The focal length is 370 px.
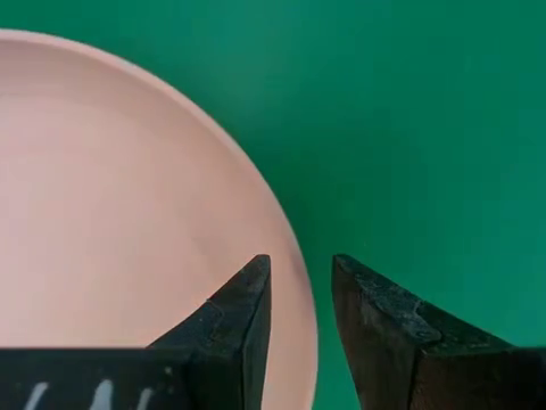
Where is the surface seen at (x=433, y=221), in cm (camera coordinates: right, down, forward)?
(5.8, 0.6, 13.4)

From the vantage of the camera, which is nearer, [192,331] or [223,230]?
[192,331]

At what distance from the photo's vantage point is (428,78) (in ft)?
0.422

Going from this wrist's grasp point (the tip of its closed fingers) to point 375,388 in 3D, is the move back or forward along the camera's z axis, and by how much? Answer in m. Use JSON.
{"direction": "back", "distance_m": 0.037}

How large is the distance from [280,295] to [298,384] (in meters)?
0.032

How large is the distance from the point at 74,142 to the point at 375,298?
0.353ft

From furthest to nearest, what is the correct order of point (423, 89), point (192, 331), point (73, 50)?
1. point (423, 89)
2. point (73, 50)
3. point (192, 331)

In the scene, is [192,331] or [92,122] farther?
[92,122]

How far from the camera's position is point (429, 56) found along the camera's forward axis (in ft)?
0.419

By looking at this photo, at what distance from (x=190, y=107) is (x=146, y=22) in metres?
0.037

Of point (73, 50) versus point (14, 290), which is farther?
point (14, 290)

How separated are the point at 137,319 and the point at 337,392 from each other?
0.081m

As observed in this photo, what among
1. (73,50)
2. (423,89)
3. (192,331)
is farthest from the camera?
(423,89)

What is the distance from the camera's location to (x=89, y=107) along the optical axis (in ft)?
0.387

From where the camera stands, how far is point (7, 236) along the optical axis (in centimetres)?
13.1

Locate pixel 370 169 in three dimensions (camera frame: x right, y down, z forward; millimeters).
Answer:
(34, -13, 131)

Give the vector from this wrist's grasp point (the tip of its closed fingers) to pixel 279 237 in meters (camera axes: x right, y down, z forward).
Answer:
(-0.006, -0.009, 0.012)

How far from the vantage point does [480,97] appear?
0.130 metres

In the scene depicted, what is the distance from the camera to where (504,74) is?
0.129 metres

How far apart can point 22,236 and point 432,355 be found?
0.139 meters

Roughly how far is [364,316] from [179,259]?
3.01 inches

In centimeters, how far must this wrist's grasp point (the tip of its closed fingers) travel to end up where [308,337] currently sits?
2.7

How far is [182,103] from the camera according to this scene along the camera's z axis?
0.116 meters

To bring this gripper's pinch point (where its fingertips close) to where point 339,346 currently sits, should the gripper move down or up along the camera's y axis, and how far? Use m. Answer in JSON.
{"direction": "down", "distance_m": 0.033}

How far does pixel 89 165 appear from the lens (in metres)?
0.125

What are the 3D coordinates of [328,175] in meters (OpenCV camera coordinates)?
(0.020, -0.010, 0.131)

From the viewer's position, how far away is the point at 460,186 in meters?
0.133
